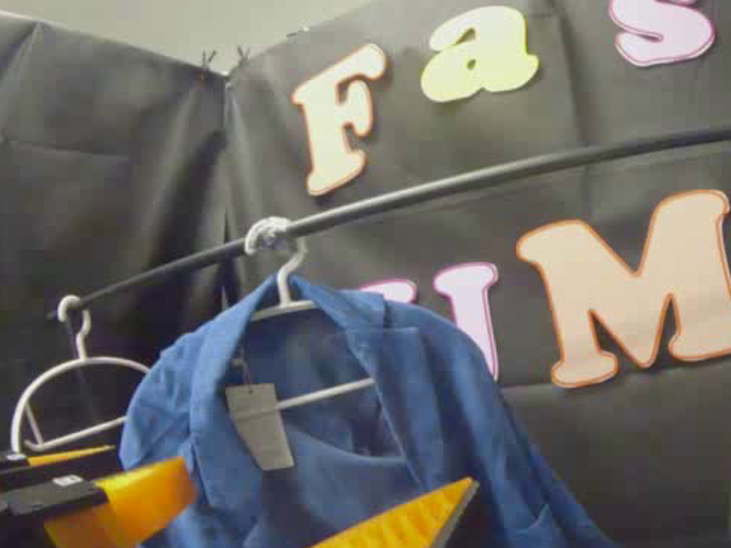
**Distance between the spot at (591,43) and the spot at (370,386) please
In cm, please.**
The direct distance between the spot at (591,43) and the spot at (370,386) works out to 76.7 cm.

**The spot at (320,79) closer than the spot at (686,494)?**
Nope

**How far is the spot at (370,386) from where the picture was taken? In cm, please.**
Seen from the camera, the spot at (370,386) lies at a depth of 52.2 cm.

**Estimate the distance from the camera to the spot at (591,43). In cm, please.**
From the viewpoint of this photo, the spot at (591,43) is 74.7 cm away.

